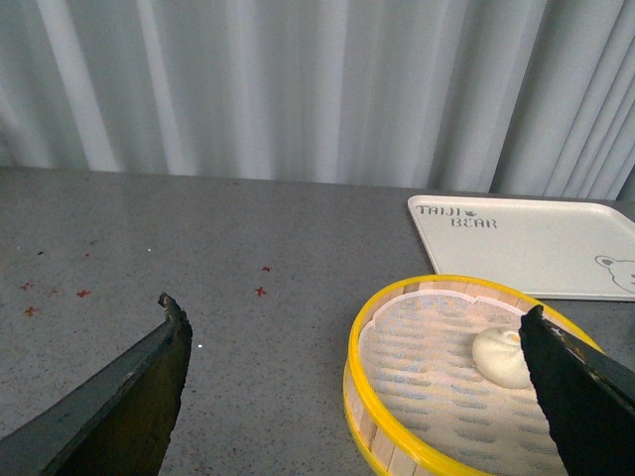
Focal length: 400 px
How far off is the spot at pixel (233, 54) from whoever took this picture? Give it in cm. Depth: 64.7 centimetres.
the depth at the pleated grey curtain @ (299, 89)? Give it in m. About 0.692 metres.
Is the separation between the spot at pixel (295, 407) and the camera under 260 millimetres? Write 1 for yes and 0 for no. 0
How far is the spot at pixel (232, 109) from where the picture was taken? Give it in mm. About 705 millimetres from the camera.
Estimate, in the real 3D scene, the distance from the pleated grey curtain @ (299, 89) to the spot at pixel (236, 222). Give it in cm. 26.2 centimetres or so.
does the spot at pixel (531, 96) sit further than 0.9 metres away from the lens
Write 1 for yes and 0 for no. 0
